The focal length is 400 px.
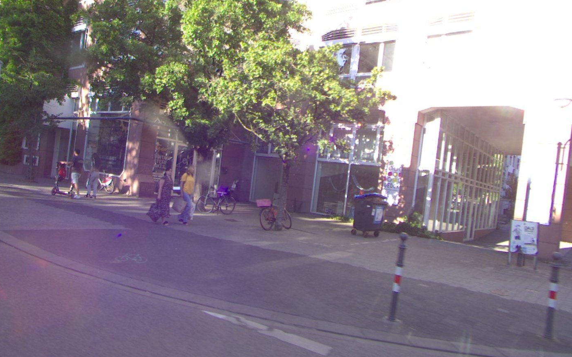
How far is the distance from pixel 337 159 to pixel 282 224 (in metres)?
7.41

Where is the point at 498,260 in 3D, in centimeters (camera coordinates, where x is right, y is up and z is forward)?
(640, -241, 1284)

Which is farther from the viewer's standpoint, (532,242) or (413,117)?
(413,117)

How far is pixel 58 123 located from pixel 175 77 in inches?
380

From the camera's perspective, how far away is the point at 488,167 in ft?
82.2

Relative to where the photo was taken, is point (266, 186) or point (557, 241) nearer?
point (557, 241)

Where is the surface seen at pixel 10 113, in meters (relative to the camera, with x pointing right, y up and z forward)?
(-12.86, 2.95, 17.93)

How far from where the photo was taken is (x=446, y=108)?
16.6m

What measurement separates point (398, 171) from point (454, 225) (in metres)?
5.36

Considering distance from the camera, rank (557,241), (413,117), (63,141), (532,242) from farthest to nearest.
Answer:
(63,141) > (413,117) > (557,241) > (532,242)

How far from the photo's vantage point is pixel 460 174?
2029cm

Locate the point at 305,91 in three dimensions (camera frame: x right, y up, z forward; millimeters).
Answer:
(446, 2026, 9829)

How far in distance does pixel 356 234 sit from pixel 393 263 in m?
5.01

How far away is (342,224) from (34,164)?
1416 cm

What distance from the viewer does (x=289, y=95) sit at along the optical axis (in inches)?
418

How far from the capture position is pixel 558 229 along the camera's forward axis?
13847mm

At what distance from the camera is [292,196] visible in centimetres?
2015

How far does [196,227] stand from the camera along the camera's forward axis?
1162 centimetres

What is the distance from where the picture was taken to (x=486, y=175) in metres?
25.0

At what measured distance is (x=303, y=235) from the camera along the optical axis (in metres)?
13.1

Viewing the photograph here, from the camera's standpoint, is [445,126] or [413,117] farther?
[445,126]

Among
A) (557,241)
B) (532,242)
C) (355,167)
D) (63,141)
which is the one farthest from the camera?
(63,141)

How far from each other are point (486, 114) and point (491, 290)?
429 inches
